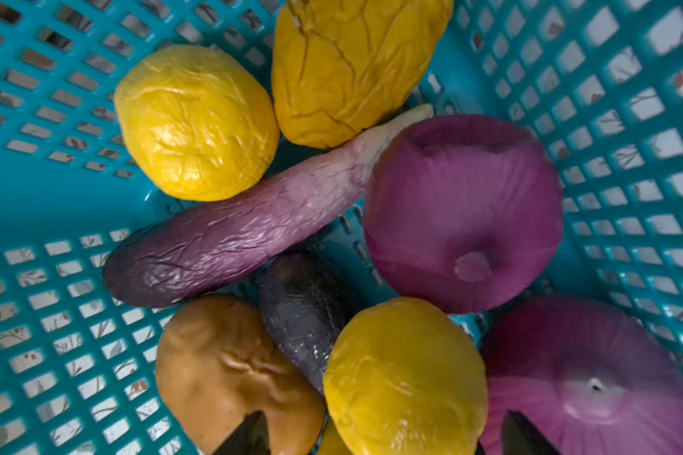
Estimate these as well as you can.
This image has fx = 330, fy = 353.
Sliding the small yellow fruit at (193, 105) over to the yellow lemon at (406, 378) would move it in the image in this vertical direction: down.
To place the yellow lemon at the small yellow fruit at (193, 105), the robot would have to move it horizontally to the left in the image.
